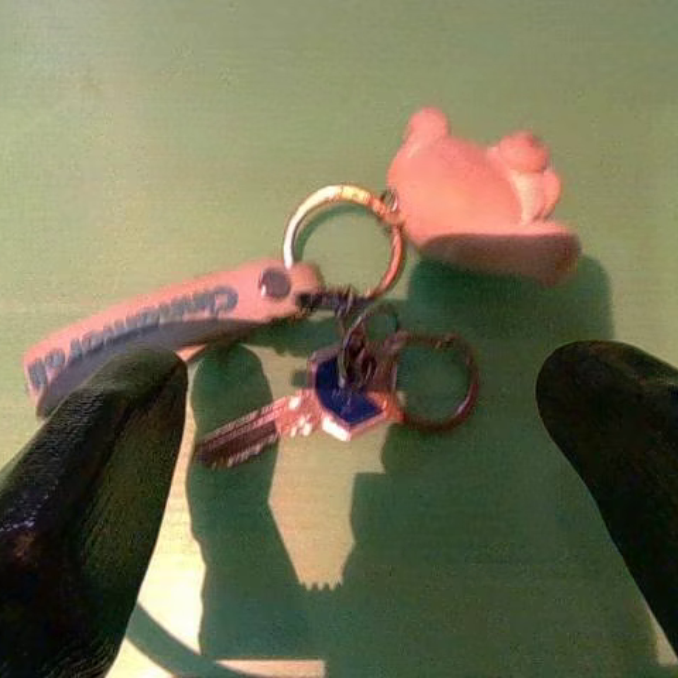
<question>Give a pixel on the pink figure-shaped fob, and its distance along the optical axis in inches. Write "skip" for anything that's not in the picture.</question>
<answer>479,197, 4.3 inches</answer>
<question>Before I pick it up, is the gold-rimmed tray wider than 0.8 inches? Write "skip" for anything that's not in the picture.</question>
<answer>skip</answer>
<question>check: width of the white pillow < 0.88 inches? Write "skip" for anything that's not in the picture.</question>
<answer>skip</answer>
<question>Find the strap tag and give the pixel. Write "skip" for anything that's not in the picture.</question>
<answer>167,332</answer>
